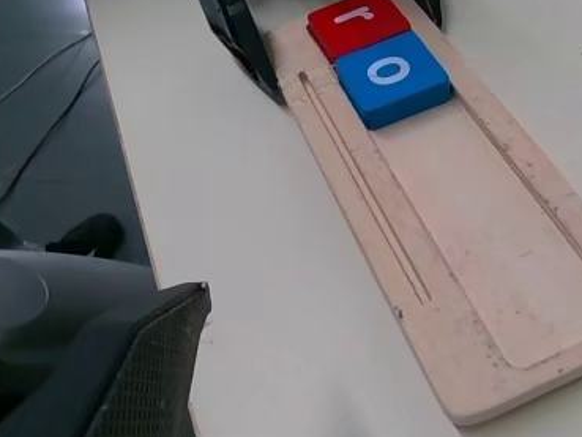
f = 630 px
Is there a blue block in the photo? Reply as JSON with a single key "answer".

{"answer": "yes"}

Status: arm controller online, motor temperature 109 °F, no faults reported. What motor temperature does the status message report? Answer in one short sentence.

The reported motor temperature is 109 °F.

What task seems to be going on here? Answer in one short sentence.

A robot or hand-held gripper seems to be placing lettered blocks in a row on a wooden board.

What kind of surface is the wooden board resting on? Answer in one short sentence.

The board is resting on a plain, pale tabletop.

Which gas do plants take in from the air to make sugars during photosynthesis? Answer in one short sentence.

Plants take in carbon dioxide for photosynthesis.

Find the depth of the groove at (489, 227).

Around 172 millimeters

